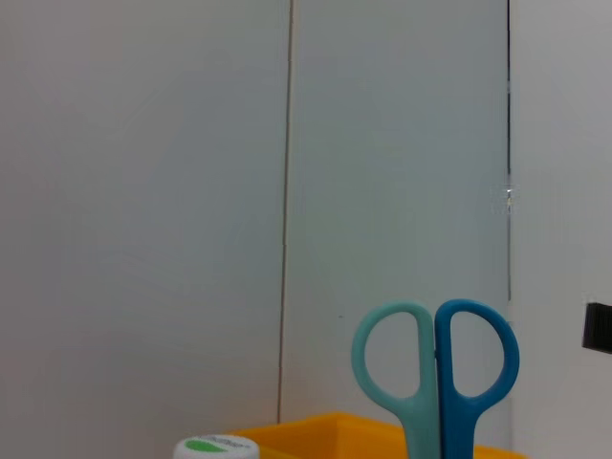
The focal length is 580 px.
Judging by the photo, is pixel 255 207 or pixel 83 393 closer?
pixel 83 393

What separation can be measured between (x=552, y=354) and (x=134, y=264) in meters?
0.560

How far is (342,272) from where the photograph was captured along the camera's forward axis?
567 millimetres

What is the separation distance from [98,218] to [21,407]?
12.8cm

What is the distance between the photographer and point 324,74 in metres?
0.561

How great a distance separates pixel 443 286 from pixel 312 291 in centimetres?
21.6

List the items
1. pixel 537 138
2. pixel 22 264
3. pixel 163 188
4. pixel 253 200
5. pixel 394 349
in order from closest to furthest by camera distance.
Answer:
pixel 22 264 → pixel 163 188 → pixel 253 200 → pixel 394 349 → pixel 537 138

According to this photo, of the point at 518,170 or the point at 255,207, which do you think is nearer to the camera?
the point at 255,207

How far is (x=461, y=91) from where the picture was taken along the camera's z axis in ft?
2.392

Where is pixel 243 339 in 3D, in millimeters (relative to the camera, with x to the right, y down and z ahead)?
(-46, 89, 481)

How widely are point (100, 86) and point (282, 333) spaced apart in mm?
249

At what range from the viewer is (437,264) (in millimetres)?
679

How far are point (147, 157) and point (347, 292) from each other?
24.2 cm

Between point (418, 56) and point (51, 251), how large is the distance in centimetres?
46.6

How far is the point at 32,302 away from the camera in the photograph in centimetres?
36.9

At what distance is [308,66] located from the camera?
54.6 centimetres

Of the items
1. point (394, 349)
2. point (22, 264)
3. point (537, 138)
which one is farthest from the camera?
point (537, 138)

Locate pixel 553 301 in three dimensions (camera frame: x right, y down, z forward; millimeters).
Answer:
(322, 89, 745)

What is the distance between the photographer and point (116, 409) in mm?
404

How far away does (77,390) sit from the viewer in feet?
1.267

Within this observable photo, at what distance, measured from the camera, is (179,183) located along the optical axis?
0.445 m

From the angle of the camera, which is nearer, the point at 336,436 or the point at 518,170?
the point at 336,436

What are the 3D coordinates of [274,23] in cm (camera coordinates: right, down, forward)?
(-2.2, -18.5, 51.9)
